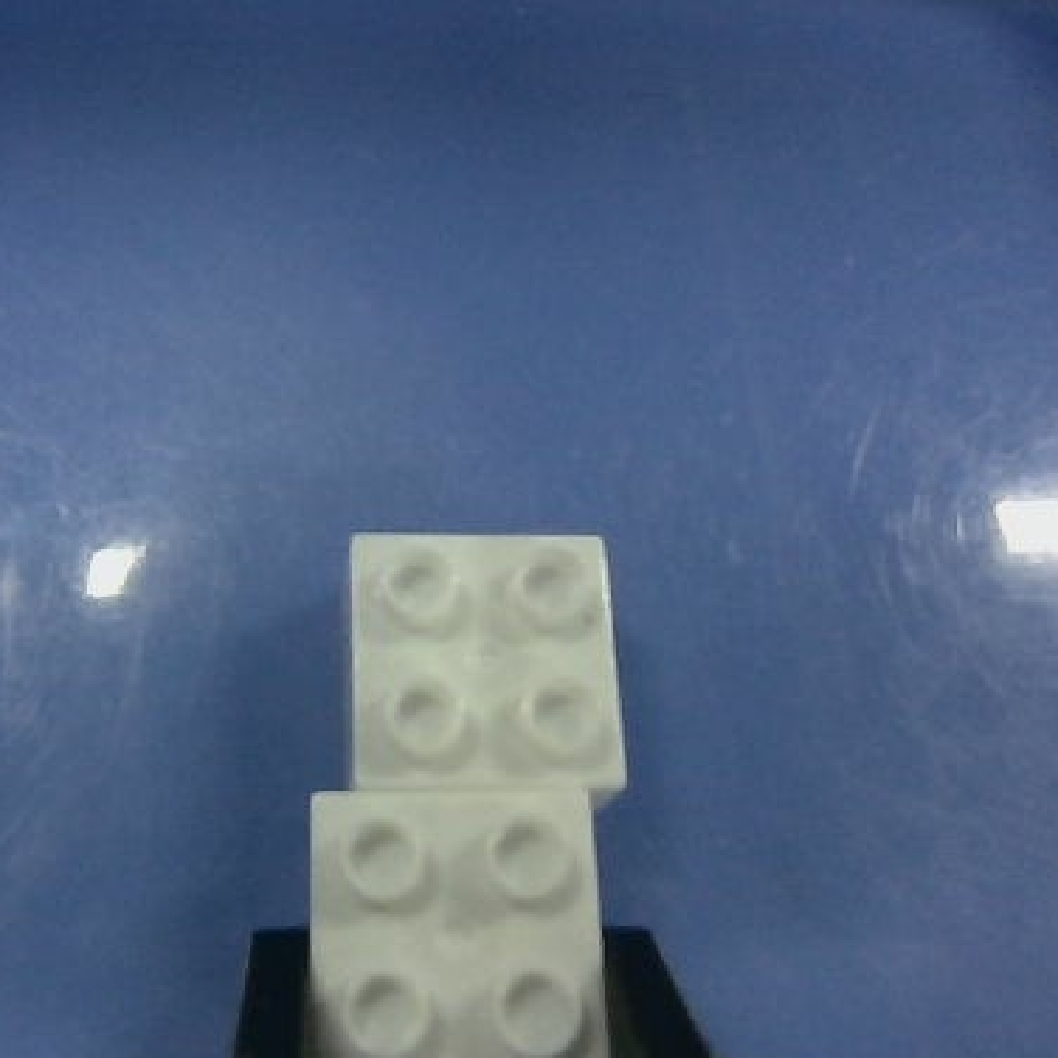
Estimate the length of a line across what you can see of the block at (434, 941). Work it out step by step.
Real size ≈ 3.2 cm
Edge pixels: (310, 944), (599, 939)
Apparent size = √((599 − 310)² + (944 − 939)²) = 289 px
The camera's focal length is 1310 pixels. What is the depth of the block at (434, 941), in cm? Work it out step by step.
Distance from the camera = focal length × real size ÷ apparent size = 1310 × 3.2 ÷ 289 = 14.5 cm
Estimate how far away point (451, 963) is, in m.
0.143
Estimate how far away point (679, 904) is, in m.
0.166
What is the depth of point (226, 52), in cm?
21.7
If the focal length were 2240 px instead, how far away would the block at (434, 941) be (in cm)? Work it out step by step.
Distance from the camera = focal length × real size ÷ apparent size = 2240 × 3.2 ÷ 289 = 24.8 cm
